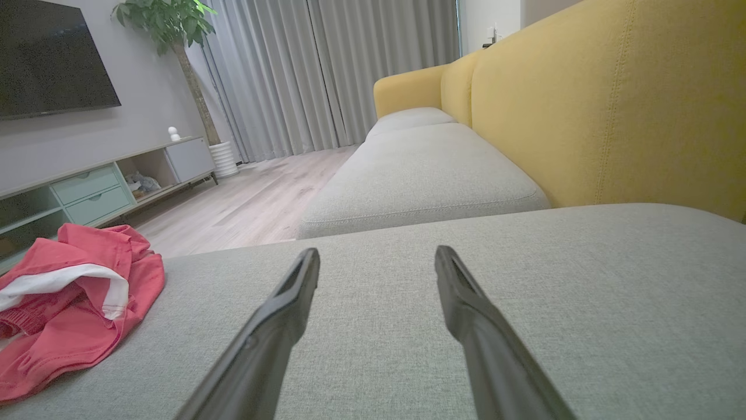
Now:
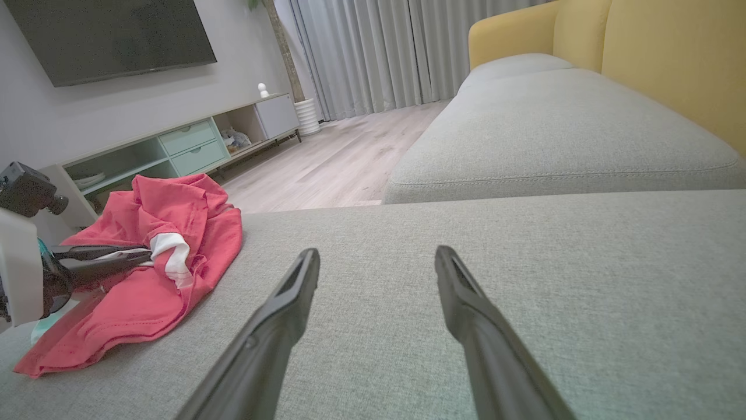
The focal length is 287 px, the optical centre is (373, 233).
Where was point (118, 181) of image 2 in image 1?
[1, 234]
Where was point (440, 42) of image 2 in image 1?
[350, 94]
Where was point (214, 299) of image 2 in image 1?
[143, 327]
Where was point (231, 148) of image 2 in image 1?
[137, 193]
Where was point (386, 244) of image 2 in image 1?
[288, 269]
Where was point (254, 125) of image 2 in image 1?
[164, 169]
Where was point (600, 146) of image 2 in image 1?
[450, 187]
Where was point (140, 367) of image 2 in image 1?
[83, 385]
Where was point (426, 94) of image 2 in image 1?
[342, 139]
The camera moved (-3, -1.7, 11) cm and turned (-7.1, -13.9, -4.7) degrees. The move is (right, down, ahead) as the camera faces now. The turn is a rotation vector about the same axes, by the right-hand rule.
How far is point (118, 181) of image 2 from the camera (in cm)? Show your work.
Same point in image 1: (1, 234)
Lens distortion: too large to triangulate
Estimated depth ≈ 172.2 cm
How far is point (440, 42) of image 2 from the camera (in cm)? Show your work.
Same point in image 1: (350, 94)
Lens distortion: small
Corrected for the turn = (350, 94) rotated by (7.1, 13.9, 4.7) degrees = (435, 46)
Shift in x = 435 - 440 = -5 px, too small to triangulate
Estimated depth ≈ 304.9 cm
